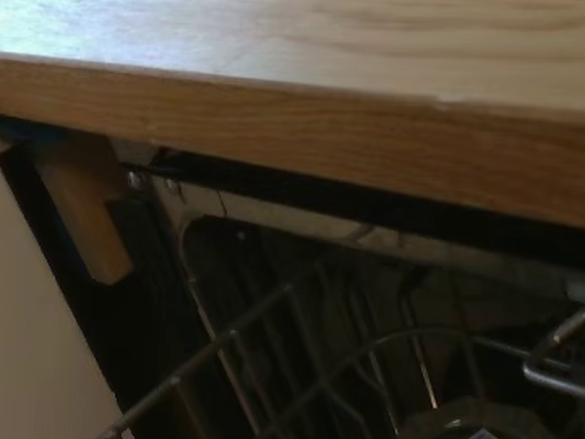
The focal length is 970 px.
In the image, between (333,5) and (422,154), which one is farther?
(333,5)

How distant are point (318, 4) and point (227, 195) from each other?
8.1 cm

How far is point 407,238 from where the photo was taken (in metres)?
0.283

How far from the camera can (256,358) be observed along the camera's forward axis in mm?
434

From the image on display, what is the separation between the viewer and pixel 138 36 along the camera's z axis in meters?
0.326

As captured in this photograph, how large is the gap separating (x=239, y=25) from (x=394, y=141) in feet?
0.306

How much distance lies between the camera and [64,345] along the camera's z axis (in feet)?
1.443

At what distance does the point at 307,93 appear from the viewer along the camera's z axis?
0.803 ft

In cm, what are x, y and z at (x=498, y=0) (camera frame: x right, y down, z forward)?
(5.3, -5.6, 25.5)

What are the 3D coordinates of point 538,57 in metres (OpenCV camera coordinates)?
(0.055, -0.036, 0.218)

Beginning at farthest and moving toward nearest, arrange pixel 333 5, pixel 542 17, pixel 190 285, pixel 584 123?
pixel 190 285
pixel 333 5
pixel 542 17
pixel 584 123

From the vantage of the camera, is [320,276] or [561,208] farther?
[320,276]

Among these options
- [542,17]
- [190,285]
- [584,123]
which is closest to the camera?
[584,123]

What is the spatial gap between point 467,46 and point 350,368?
0.249 m

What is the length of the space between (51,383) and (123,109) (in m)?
0.174

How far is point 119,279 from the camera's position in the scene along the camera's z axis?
471 mm

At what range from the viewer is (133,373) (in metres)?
0.485

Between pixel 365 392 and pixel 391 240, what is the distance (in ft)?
0.661

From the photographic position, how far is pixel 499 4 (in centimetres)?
25.3

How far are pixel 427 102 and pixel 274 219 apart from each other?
125mm

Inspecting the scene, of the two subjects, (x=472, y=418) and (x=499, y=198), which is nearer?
(x=499, y=198)

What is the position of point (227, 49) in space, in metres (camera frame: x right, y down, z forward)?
(-0.019, -0.049, 0.286)

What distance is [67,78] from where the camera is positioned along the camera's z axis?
1.087ft
